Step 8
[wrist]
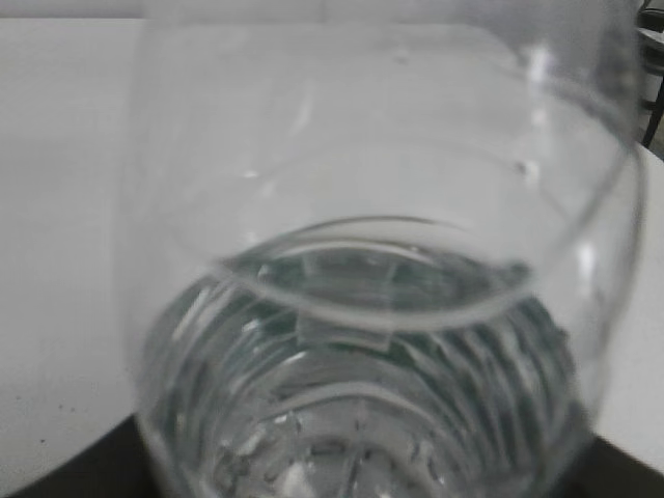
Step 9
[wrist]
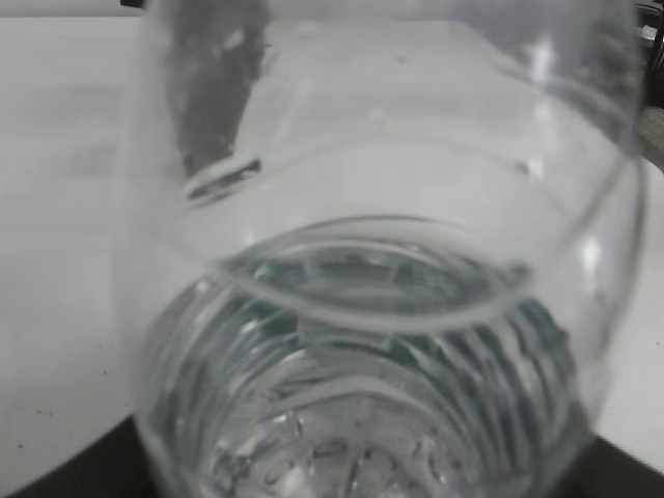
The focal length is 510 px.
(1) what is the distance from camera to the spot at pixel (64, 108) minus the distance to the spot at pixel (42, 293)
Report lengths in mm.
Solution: 153 mm
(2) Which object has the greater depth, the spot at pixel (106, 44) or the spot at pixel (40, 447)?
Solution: the spot at pixel (106, 44)
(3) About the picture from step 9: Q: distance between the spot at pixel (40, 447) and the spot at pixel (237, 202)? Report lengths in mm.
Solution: 150 mm
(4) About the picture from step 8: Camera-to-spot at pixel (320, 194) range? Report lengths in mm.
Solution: 316 mm
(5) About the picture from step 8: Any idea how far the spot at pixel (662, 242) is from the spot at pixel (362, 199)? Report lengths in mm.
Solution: 158 mm
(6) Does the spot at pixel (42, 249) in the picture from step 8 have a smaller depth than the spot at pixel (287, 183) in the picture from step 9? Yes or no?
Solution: yes
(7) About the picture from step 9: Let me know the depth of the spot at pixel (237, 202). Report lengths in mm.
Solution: 277 mm
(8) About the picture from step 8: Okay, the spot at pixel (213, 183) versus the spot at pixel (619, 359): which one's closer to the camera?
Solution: the spot at pixel (619, 359)
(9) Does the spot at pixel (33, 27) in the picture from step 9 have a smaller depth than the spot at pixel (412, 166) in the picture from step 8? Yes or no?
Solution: no
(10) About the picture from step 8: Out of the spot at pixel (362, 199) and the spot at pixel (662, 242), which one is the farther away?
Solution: the spot at pixel (362, 199)
